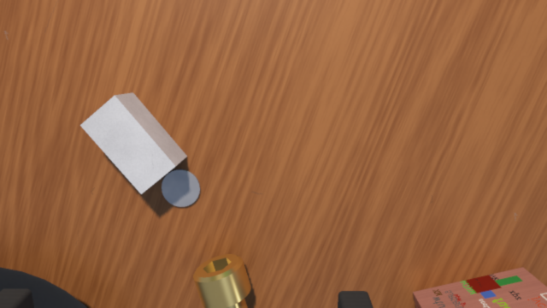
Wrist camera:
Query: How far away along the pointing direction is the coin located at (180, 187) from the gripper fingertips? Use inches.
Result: 4.8 inches
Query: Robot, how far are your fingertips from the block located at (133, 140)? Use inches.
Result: 4.5 inches
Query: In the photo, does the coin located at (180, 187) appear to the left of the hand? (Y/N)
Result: Y
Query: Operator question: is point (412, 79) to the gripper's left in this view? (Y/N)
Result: N
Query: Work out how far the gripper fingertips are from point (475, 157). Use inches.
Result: 7.6 inches
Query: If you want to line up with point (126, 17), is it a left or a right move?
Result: Left
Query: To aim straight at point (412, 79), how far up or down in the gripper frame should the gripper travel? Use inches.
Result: Up: 2.4 inches
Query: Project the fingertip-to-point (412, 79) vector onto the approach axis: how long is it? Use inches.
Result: 5.0 inches
